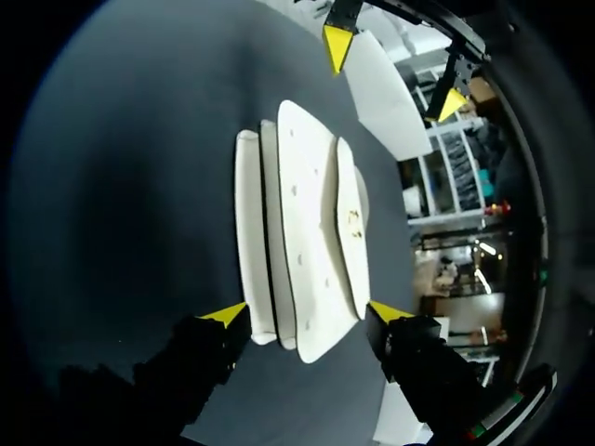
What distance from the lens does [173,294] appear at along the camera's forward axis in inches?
4.23

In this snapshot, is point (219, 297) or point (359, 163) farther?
point (359, 163)

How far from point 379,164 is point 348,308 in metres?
0.410

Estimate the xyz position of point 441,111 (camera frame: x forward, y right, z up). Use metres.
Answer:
(0.110, 0.109, 0.097)

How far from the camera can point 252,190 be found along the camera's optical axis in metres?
0.163

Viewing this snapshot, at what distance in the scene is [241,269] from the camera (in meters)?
0.151

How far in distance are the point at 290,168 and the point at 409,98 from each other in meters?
0.407

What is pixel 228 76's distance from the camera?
15.6 centimetres

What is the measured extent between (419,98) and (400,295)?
3.265 m

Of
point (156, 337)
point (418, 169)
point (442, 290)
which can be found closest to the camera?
point (156, 337)

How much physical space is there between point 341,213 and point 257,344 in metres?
0.139

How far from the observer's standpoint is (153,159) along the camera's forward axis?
10.4cm

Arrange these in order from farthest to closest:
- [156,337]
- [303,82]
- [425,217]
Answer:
[425,217], [303,82], [156,337]

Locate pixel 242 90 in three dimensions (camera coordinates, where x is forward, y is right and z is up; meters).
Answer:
(0.170, -0.073, 0.156)

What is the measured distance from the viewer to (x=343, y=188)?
0.588 feet

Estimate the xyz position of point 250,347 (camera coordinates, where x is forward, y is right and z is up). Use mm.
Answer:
(145, -49, -101)

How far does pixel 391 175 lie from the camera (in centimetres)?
53.8

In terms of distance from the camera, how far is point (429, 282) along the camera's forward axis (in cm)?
320.8

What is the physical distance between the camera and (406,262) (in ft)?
1.823

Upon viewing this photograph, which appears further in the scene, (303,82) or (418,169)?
(418,169)

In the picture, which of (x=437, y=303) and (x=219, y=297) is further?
(x=437, y=303)

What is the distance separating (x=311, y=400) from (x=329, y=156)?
29.1cm

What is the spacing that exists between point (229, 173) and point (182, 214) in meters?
0.055
